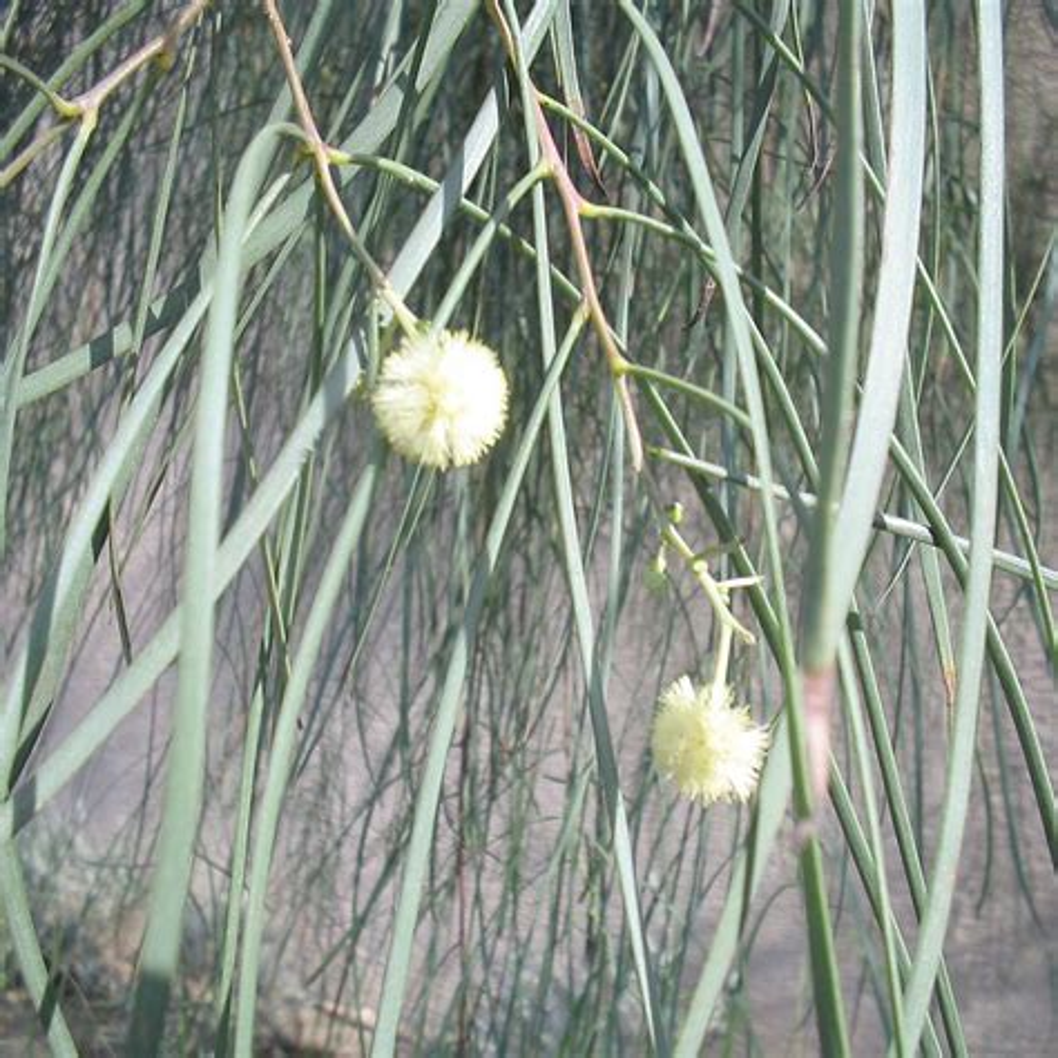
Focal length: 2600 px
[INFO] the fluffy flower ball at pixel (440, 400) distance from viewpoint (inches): 9.4
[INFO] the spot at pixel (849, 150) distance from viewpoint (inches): 7.7
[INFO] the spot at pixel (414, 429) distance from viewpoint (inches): 9.3
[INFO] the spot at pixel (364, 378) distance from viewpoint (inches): 9.7
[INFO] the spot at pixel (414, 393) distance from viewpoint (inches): 9.3
